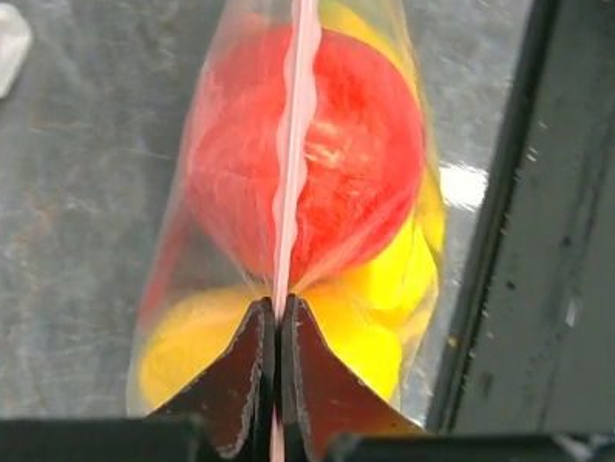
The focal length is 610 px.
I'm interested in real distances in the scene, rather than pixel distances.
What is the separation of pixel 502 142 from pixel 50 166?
1.068 ft

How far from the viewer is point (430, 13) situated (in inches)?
17.50

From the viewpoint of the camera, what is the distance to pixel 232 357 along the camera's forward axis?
105mm

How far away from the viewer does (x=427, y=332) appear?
43.1 cm

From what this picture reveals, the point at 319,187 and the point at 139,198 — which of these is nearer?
the point at 319,187

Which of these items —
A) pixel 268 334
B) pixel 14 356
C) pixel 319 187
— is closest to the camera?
pixel 268 334

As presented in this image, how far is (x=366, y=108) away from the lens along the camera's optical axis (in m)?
0.185

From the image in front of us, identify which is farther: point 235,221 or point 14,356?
point 14,356

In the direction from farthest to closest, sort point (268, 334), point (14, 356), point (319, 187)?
point (14, 356) → point (319, 187) → point (268, 334)

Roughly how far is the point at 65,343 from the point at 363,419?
1.252 feet

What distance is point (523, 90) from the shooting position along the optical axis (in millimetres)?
451

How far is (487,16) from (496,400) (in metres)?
0.278

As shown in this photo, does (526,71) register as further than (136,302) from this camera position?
Yes

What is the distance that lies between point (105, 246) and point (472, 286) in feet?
0.858

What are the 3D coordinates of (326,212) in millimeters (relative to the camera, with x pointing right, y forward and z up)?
(5, 170, 5)

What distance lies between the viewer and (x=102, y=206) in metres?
0.422

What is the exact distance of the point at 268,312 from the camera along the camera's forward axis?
135 mm

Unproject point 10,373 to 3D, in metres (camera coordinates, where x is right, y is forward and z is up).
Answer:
(-0.207, 0.411, -0.099)

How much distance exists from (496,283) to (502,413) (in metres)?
0.092

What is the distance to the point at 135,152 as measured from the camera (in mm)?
425

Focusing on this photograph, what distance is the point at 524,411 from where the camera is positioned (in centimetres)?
43.1

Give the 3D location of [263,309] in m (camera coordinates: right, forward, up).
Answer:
(-0.010, 0.137, -0.018)

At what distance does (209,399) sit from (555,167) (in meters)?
0.411
